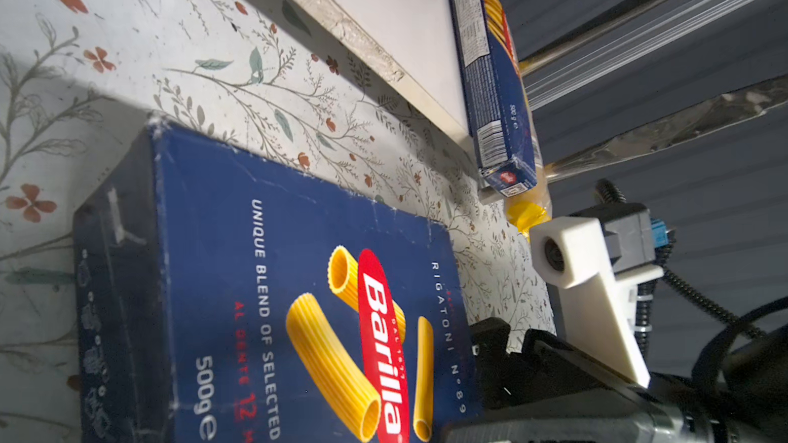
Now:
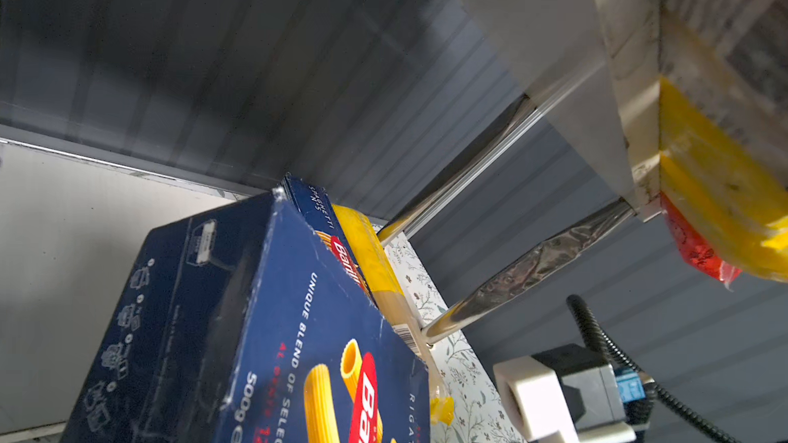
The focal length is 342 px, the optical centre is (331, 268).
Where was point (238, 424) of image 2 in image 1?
moved
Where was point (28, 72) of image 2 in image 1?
out of view
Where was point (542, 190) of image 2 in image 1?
[689, 100]
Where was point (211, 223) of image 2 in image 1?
moved
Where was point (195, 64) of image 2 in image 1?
out of view
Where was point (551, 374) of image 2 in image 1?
moved
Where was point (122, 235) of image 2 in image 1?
out of view
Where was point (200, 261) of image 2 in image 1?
moved
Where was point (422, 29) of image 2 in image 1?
out of view
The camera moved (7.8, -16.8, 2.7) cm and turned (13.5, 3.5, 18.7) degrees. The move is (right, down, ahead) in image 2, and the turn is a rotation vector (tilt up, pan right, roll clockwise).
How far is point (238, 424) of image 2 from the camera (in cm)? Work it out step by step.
In image 1: it moved, so can't triangulate
Depth ≈ 9.2 cm
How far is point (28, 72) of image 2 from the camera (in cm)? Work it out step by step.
In image 1: out of view, so can't triangulate
Depth ≈ 32.8 cm
